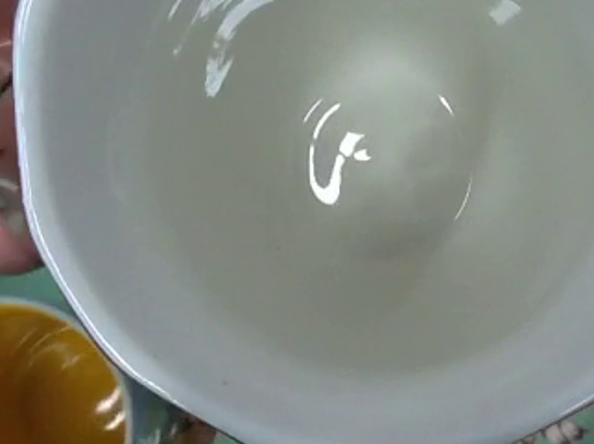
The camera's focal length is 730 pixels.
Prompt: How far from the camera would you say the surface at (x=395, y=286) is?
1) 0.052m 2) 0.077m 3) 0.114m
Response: 3)

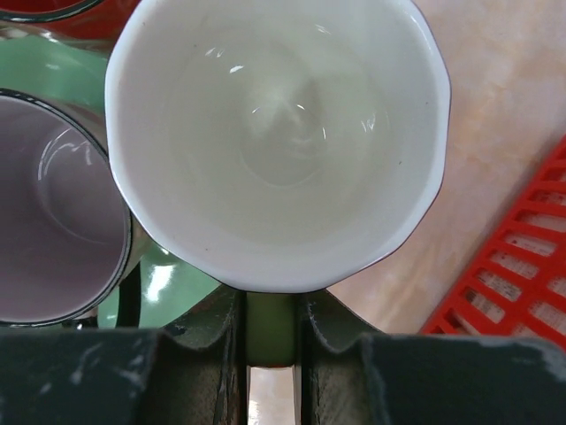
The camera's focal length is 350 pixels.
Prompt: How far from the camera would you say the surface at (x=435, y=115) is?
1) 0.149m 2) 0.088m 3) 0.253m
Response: 2)

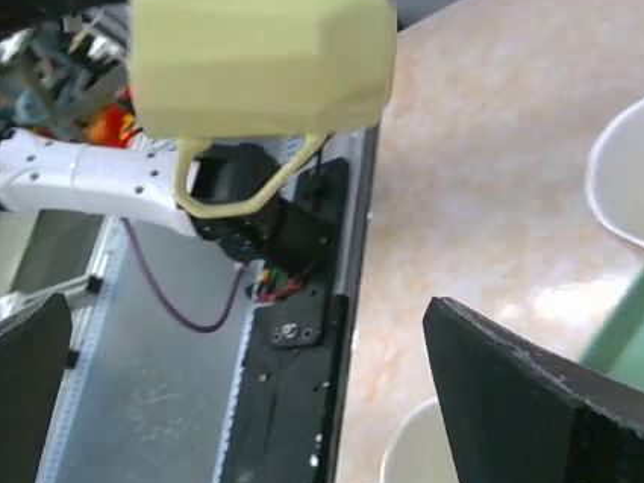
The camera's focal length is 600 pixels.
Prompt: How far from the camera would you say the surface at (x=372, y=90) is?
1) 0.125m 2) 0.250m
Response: 2)

